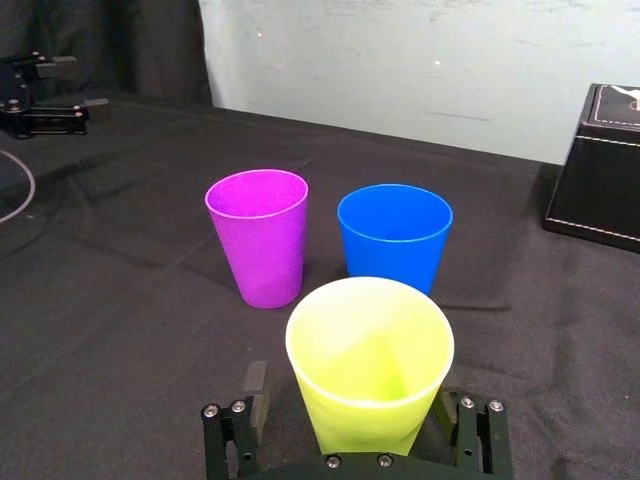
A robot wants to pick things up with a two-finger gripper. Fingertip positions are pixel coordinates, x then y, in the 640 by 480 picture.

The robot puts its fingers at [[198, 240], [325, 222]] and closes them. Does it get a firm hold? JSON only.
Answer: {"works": true}

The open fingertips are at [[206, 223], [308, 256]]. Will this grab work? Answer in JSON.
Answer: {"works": true}

